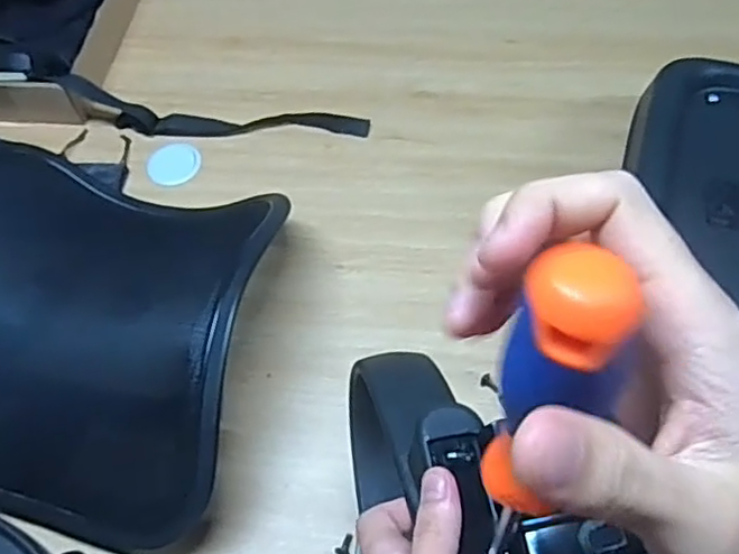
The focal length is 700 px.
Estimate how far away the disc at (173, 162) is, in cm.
89.6
